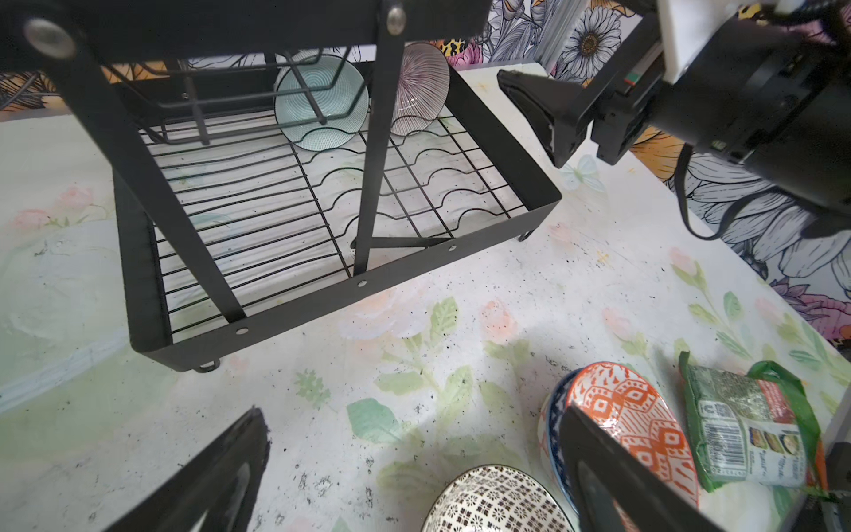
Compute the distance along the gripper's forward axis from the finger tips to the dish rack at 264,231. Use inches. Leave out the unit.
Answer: 9.5
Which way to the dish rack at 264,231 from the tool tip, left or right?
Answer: left
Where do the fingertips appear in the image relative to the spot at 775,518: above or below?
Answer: above
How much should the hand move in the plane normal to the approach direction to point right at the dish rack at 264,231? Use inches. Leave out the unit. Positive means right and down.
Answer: (-6.3, 1.4)
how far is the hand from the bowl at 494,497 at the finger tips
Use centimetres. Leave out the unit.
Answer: 19.2
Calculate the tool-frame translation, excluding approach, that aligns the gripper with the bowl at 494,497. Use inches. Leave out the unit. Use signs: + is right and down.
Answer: (2.5, 6.7)
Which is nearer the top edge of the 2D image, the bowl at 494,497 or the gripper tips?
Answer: the gripper tips
